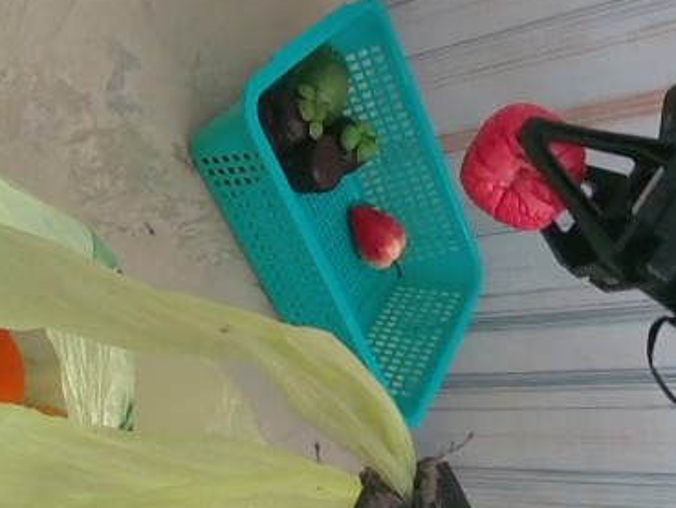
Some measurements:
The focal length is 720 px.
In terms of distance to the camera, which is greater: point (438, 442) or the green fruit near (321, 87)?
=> point (438, 442)
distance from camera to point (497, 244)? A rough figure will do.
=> 85cm
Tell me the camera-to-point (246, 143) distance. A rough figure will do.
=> 55cm
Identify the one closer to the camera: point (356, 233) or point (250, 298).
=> point (250, 298)
